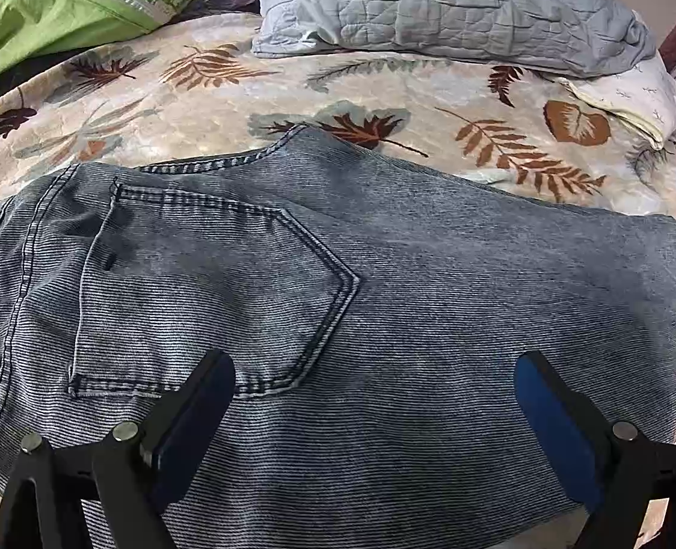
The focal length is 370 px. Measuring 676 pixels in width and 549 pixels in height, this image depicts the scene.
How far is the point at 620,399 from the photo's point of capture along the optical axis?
0.461 feet

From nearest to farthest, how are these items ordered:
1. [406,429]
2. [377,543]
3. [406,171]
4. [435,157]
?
[377,543], [406,429], [406,171], [435,157]

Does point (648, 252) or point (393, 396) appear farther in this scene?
point (648, 252)

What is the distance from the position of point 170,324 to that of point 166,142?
209mm

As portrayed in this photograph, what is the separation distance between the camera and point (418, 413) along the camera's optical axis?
5.52 inches

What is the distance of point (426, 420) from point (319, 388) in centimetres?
4.5

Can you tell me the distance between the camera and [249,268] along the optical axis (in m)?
0.174

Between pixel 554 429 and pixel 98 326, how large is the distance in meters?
0.166

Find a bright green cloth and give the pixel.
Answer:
[43,18]

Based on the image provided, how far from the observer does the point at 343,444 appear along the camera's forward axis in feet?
0.421

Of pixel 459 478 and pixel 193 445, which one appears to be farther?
pixel 459 478

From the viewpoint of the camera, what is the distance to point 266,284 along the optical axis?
0.171 meters

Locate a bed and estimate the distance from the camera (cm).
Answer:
[230,103], 33.0 cm

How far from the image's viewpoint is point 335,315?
164 mm

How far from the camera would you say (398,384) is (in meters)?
0.149

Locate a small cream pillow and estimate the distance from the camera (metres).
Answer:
(639, 97), 0.377 metres

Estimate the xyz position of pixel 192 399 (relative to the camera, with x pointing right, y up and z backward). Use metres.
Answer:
(-0.037, -0.032, -0.085)

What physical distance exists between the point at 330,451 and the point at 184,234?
0.123 metres

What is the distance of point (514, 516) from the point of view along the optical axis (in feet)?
0.368

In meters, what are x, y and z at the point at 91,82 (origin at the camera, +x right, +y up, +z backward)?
(-0.350, 0.254, -0.376)
